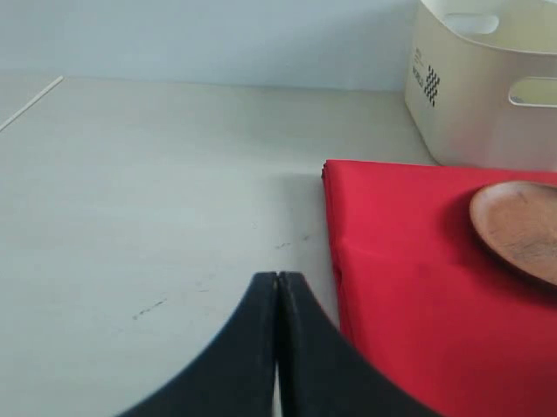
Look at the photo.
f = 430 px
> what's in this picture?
a pale tabletop with a red cloth-like covering on the right, a round brown plate or shallow dish resting on it, a cream bin behind, and a dark gripper at the bottom.
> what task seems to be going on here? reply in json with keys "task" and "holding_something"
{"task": "unclear, the gripper is over a table with a brown dish on a red surface, maybe about to handle something", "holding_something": false}
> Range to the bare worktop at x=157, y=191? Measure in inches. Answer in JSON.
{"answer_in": 17.4}
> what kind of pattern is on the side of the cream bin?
a small black checkered patch
